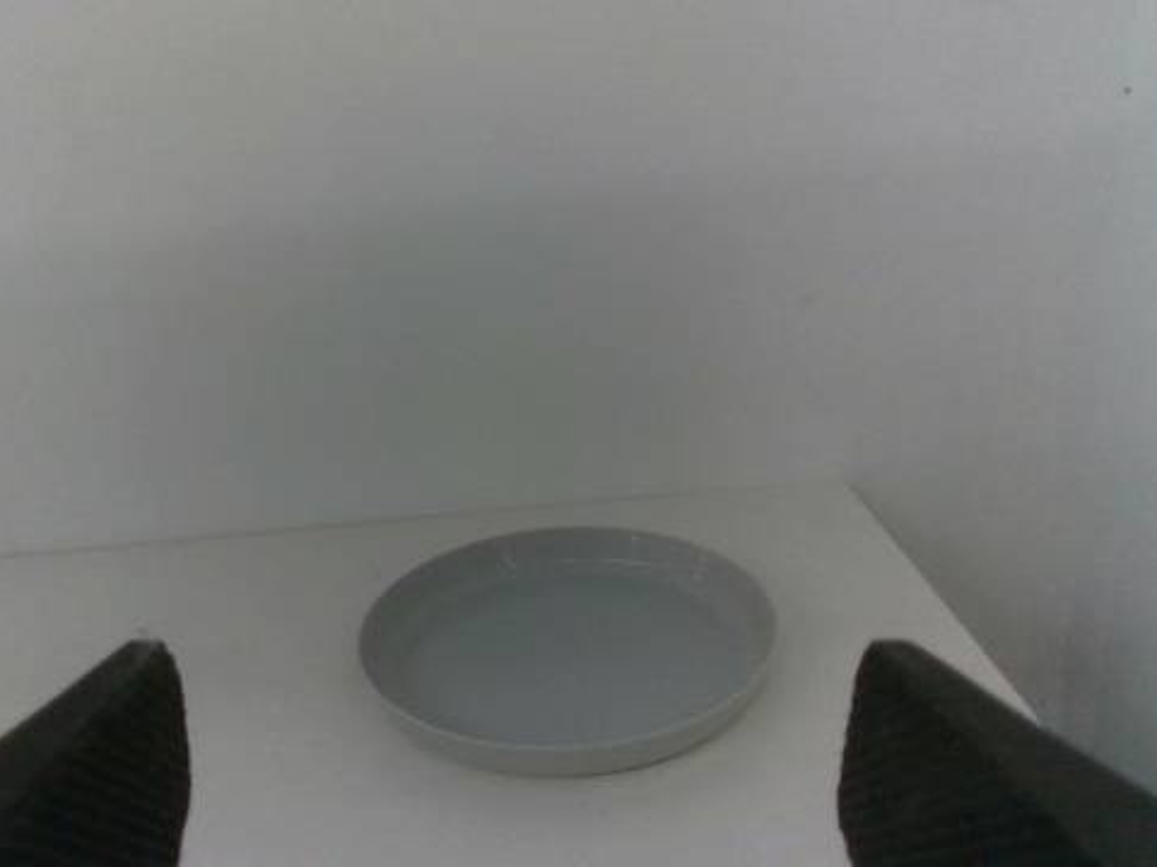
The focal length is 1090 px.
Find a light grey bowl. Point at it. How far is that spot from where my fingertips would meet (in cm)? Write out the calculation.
Where the fingertips would meet: pixel (509, 732), depth ≈ 11.9 cm
Light grey bowl: pixel (567, 646), depth ≈ 50.7 cm
Forward = object depth − fingertip depth = 50.7 − 11.9 = 38.8 cm
Right of the fingertips ≈ 5.1 cm
Down from the fingertips ≈ 6.5 cm
Straight-line distance = √(forward² + right² + down²) = √(38.8² + 5.1² + 6.5²) = 39.7 cm
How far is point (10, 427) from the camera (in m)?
0.64
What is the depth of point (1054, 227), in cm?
59.6
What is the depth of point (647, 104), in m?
0.57
